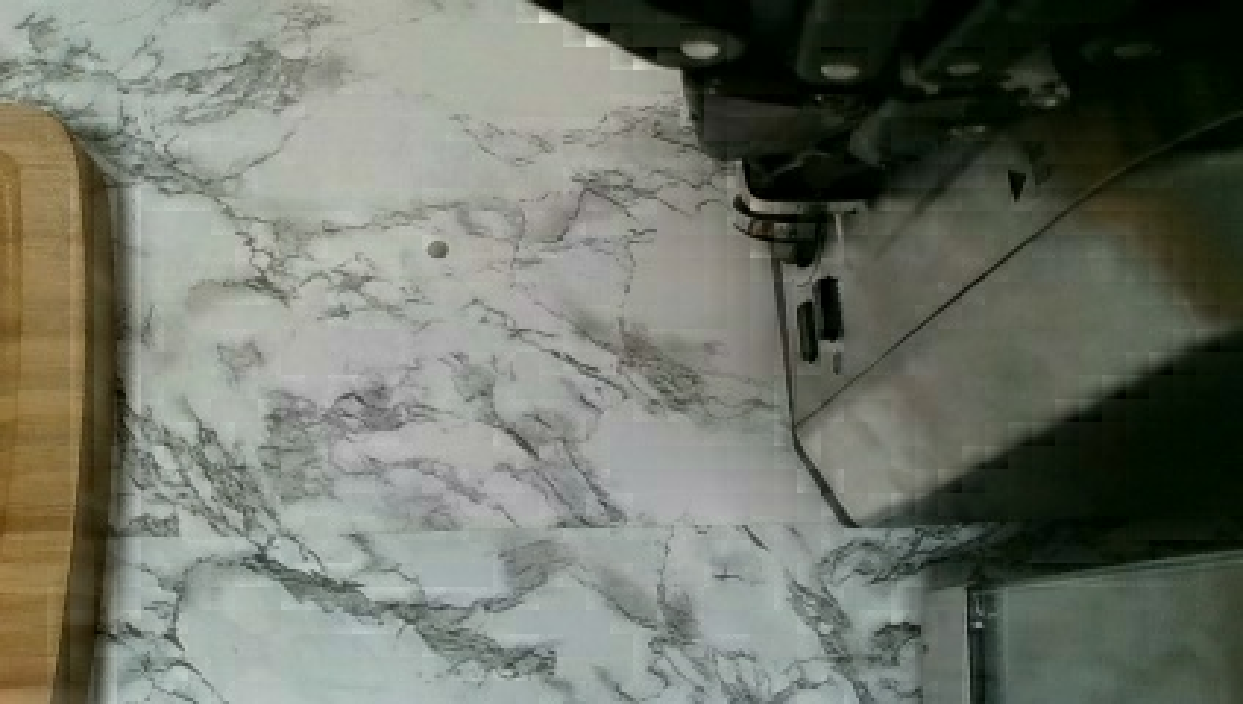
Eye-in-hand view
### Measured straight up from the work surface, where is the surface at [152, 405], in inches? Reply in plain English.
Its height is 0.0 in.

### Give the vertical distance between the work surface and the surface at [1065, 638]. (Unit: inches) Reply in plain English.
Its height is 3.5 in.

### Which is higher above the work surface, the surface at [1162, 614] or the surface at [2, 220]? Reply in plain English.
It's the surface at [1162, 614].

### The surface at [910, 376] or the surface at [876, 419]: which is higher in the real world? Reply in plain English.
It's the surface at [910, 376].

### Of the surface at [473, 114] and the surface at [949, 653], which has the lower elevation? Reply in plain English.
It's the surface at [473, 114].

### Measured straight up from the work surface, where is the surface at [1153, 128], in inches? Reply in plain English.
Its height is 6.5 in.

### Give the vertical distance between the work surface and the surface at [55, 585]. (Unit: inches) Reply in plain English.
It's 0.7 in up.

